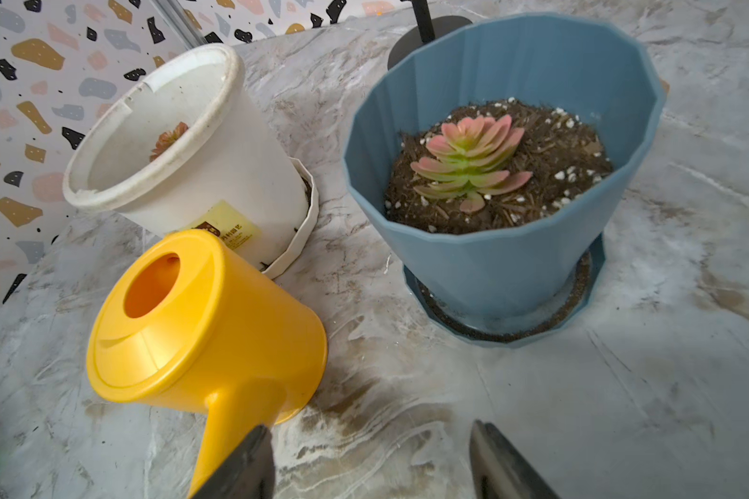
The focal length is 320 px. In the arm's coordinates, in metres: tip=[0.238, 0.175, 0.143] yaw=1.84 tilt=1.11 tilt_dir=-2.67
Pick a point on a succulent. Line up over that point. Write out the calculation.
Succulent: pixel (475, 146)
Going straight down, the gripper lands at: (454, 468)
Offset right in the image ~ 0.047 m
Offset up in the image ~ 0.134 m
Image right, in the arm's axes = (cos(yaw), sin(yaw)) = (cos(1.84), sin(1.84)) = (-0.266, 0.964)
Image up, in the arm's axes = (-sin(yaw), cos(yaw)) = (-0.964, -0.266)
Move = offset right * image right + offset up * image up = 0.047 * (-0.266, 0.964) + 0.134 * (-0.964, -0.266) = (-0.142, 0.010) m
New position = tip + move = (0.238, 0.175) + (-0.142, 0.010) = (0.096, 0.185) m
Length of the move = sqrt((-0.142)**2 + 0.010**2) = 0.142 m
Lined up before the move (within 0.02 m)? 0.142 >= 0.02, so no
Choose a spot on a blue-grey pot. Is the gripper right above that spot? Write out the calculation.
Blue-grey pot: pixel (567, 62)
Going straight down, the gripper lands at: (454, 468)
Offset right in the image ~ 0.102 m
Offset up in the image ~ 0.165 m
Image right, in the arm's axes = (cos(yaw), sin(yaw)) = (cos(1.84), sin(1.84)) = (-0.266, 0.964)
Image up, in the arm's axes = (-sin(yaw), cos(yaw)) = (-0.964, -0.266)
Move = offset right * image right + offset up * image up = 0.102 * (-0.266, 0.964) + 0.165 * (-0.964, -0.266) = (-0.186, 0.054) m
New position = tip + move = (0.238, 0.175) + (-0.186, 0.054) = (0.052, 0.229) m
Length of the move = sqrt((-0.186)**2 + 0.054**2) = 0.194 m
Lined up (within 0.02 m)? 0.194 >= 0.02, so no
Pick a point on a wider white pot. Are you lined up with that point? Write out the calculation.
Wider white pot: pixel (225, 183)
Going straight down, the gripper lands at: (454, 468)
Offset right in the image ~ -0.134 m
Offset up in the image ~ 0.171 m
Image right, in the arm's axes = (cos(yaw), sin(yaw)) = (cos(1.84), sin(1.84)) = (-0.266, 0.964)
Image up, in the arm's axes = (-sin(yaw), cos(yaw)) = (-0.964, -0.266)
Move = offset right * image right + offset up * image up = -0.134 * (-0.266, 0.964) + 0.171 * (-0.964, -0.266) = (-0.129, -0.175) m
New position = tip + move = (0.238, 0.175) + (-0.129, -0.175) = (0.109, 0.000) m
Length of the move = sqrt((-0.129)**2 + (-0.175)**2) = 0.217 m
Lined up (within 0.02 m)? 0.217 >= 0.02, so no
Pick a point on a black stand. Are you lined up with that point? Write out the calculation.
Black stand: pixel (430, 27)
Going straight down, the gripper lands at: (454, 468)
Offset right in the image ~ 0.035 m, after correcting for the viewing angle (in raw pixels, the point is left of the landing spot)
Offset up in the image ~ 0.402 m
Image right, in the arm's axes = (cos(yaw), sin(yaw)) = (cos(1.84), sin(1.84)) = (-0.266, 0.964)
Image up, in the arm's axes = (-sin(yaw), cos(yaw)) = (-0.964, -0.266)
Move = offset right * image right + offset up * image up = 0.035 * (-0.266, 0.964) + 0.402 * (-0.964, -0.266) = (-0.397, -0.073) m
New position = tip + move = (0.238, 0.175) + (-0.397, -0.073) = (-0.159, 0.102) m
Length of the move = sqrt((-0.397)**2 + (-0.073)**2) = 0.404 m
Lined up (within 0.02 m)? 0.404 >= 0.02, so no
